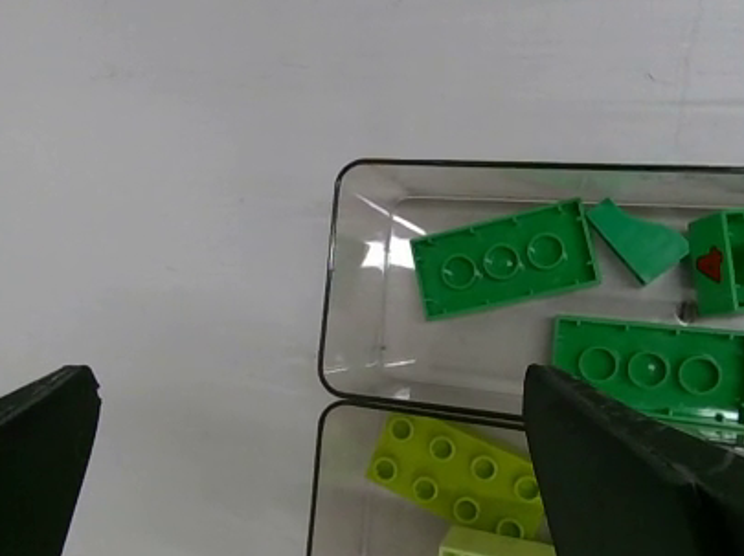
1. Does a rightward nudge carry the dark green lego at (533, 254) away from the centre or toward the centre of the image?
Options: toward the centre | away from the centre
away from the centre
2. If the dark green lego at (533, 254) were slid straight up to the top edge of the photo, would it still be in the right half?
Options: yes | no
yes
